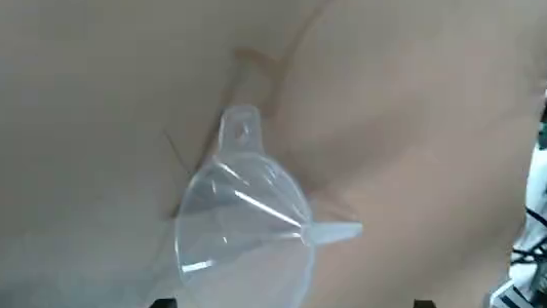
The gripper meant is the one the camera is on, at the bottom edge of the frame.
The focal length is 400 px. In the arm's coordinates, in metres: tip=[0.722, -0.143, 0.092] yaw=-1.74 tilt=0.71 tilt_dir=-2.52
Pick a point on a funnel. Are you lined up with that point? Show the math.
Funnel: at (247, 233)
Going straight down, the gripper lands at: (218, 188)
Gap right in the picture ≈ 0.012 m
Gap up in the picture ≈ -0.040 m
Picture right, in the arm's axes = (cos(yaw), sin(yaw)) = (cos(-1.74), sin(-1.74)) = (-0.168, -0.986)
Picture up, in the arm's axes = (-sin(yaw), cos(yaw)) = (0.986, -0.168)
Move = gap right · picture right + gap up · picture up = 0.012 · (-0.168, -0.986) + (-0.040) · (0.986, -0.168) = (-0.041, -0.005) m
Goal = tip + move = (0.722, -0.143) + (-0.041, -0.005) = (0.681, -0.148) m
Distance to move = √((-0.041)² + (-0.005)²) = 0.041 m
Lined up (within 0.02 m)? 0.041 ≥ 0.02, so no
